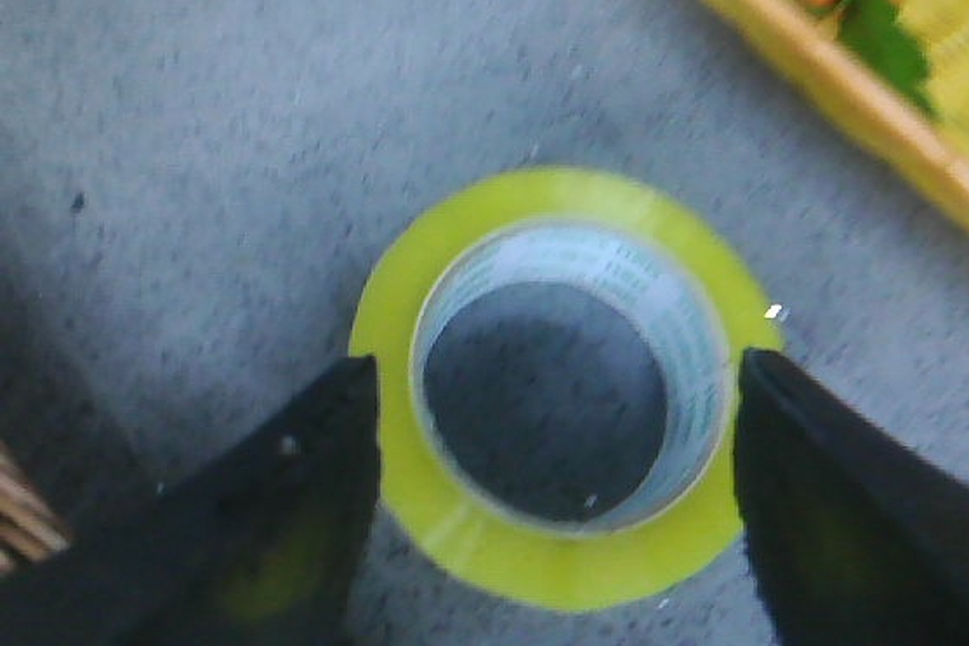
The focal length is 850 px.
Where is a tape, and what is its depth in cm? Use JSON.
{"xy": [596, 233], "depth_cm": 22.8}
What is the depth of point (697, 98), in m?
0.298
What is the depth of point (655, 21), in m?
0.307
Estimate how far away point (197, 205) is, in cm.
25.4
